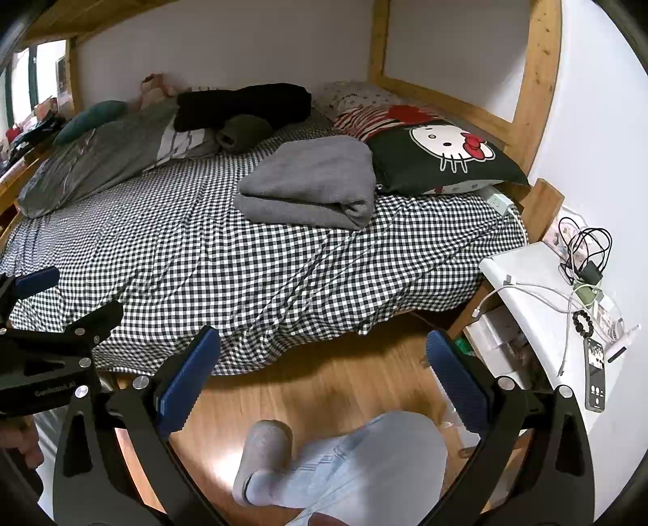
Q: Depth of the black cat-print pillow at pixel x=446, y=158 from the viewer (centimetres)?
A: 51.9
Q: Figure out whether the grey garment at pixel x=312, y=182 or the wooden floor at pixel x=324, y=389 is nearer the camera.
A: grey garment
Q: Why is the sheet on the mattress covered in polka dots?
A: It isn't; it has a black and white check.
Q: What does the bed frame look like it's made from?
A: It seems to be made of light-coloured wood.
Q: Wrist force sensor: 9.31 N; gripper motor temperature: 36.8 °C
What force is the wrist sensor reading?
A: 9.31 N
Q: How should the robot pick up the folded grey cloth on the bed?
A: Grip it gently from underneath, keeping it folded.
